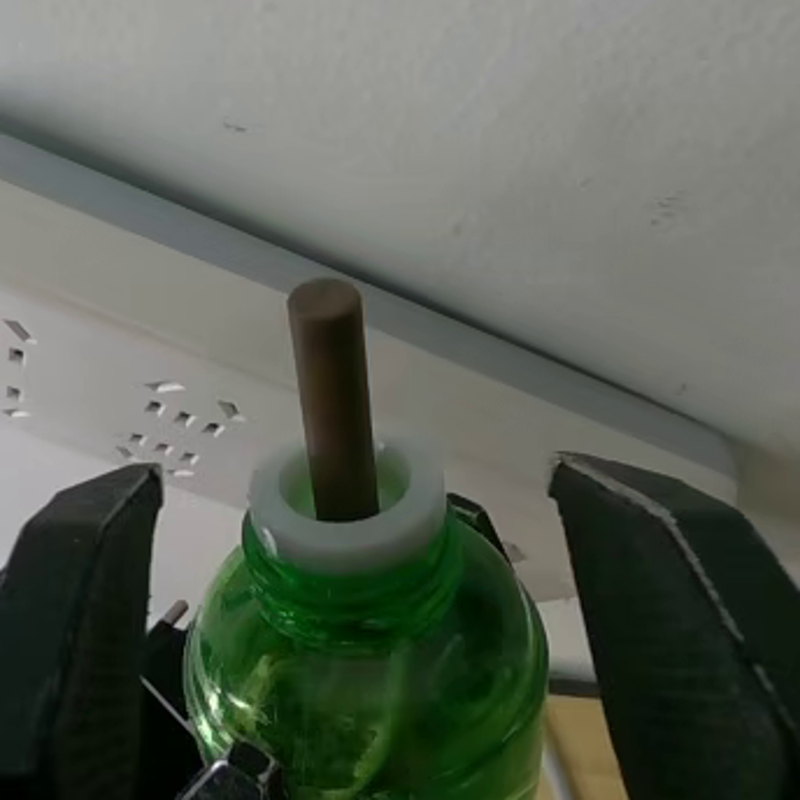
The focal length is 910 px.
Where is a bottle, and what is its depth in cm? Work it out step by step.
Location: (368, 650)
Edge pixels: (266, 749), (510, 572)
Size in pixels = √((510 - 266)² + (749 - 572)²) = 301 px
Real size ≈ 3.6 cm
Depth = focal length × real size / size in pixels = 910 × 3.6 / 301 = 10.9 cm
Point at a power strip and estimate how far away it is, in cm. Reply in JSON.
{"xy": [43, 296], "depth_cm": 15.0}
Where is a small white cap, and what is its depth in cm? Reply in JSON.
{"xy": [410, 482], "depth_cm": 10.0}
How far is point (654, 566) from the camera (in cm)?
8.0
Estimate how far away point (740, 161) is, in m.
0.114
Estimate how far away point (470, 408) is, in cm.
16.3
